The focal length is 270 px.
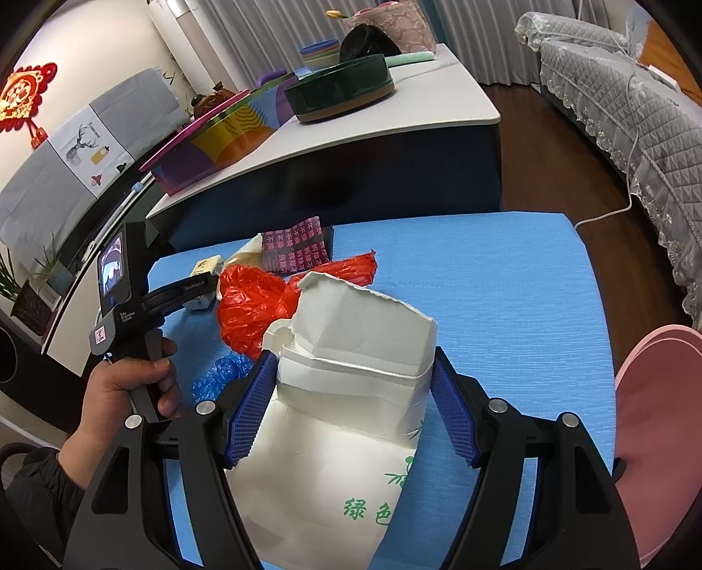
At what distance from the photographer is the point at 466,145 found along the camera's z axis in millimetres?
192

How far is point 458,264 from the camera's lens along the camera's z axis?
216 mm

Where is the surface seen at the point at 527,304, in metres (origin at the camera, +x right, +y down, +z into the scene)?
(0.134, 0.013, 0.172)

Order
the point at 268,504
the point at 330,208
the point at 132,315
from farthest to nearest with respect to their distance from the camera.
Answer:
the point at 330,208, the point at 132,315, the point at 268,504

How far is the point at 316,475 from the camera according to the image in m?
0.104

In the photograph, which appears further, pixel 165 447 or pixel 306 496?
pixel 306 496

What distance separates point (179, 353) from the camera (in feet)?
0.924

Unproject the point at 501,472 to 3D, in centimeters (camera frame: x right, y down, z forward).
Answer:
(3.8, 4.6, 4.8)

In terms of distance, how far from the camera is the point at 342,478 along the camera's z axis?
4.03 inches

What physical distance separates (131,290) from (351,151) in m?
0.235

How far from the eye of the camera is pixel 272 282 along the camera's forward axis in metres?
0.210

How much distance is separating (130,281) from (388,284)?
0.753ft

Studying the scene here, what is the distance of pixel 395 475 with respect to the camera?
0.331 ft

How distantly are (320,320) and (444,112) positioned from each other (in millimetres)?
217

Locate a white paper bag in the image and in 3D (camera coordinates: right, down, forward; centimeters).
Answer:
(351, 395), at (0.0, 4.6, 11.0)

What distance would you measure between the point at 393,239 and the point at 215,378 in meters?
0.206

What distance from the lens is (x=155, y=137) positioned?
109.1cm

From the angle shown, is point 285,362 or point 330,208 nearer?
point 285,362
